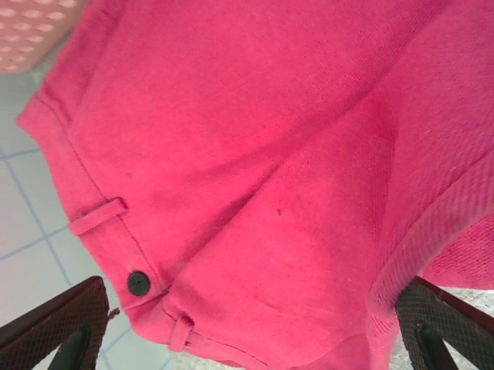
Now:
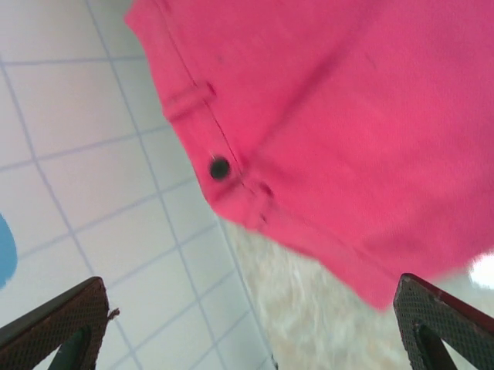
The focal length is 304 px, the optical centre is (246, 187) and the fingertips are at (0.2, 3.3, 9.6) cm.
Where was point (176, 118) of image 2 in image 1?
[85, 232]
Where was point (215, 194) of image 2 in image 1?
[136, 313]
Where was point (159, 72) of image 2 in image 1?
[62, 182]
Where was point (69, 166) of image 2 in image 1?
out of view
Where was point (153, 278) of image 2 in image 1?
out of view
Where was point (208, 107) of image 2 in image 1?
[120, 220]
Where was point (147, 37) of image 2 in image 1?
[45, 143]
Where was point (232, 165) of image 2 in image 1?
[153, 281]
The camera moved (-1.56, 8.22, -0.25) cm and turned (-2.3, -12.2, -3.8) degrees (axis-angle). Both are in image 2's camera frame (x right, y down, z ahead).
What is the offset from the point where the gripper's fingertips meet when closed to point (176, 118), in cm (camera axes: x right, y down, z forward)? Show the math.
In image 1: (85, 232)
Lens distortion: small
With the camera's turn undone = (85, 232) rotated by (2.3, 12.2, 3.8) degrees = (159, 209)
Disparity in y = 209 − 118 = 91 px
Pixels from centre = 209 − 187 = 22 px
Depth = (focal length × move down − pixels from centre × move ahead) / disparity = (304 × 8.22 − 22 × (-0.25)) / 91 = (2498.88 − (-5.5)) / 91 = 2504.38 / 91 = 27.5 cm
Right of the camera = (x − centre x) × depth / focal length = (176 − 246) × 27.5 / 304 = -6.3 cm
Down from the camera = (y − centre y) × depth / focal length = (118 − 187) × 27.5 / 304 = -6.2 cm
Offset = (right, down, depth) − fingertips = (-6.3, -6.2, 27.5) − (0.2, 3.3, 9.6) = (-6.5, -9.5, 17.9) cm
Between the fingers? no
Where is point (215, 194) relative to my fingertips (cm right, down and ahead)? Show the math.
In image 1: (136, 313)
Lens distortion: small
With the camera's turn undone = (136, 313) rotated by (2.3, 12.2, 3.8) degrees = (199, 288)
Disparity in y = 288 − 194 = 94 px
Pixels from centre = 288 − 187 = 101 px
Depth = (focal length × move down − pixels from centre × move ahead) / disparity = (304 × 8.22 − 101 × (-0.25)) / 94 = (2498.88 − (-25.25)) / 94 = 2524.13 / 94 = 26.9 cm
Right of the camera = (x − centre x) × depth / focal length = (215 − 246) × 26.9 / 304 = -2.7 cm
Down from the camera = (y − centre y) × depth / focal length = (194 − 187) × 26.9 / 304 = 0.6 cm
Offset = (right, down, depth) − fingertips = (-2.7, 0.6, 26.9) − (0.2, 3.3, 9.6) = (-2.9, -2.7, 17.3) cm
Between the fingers? no
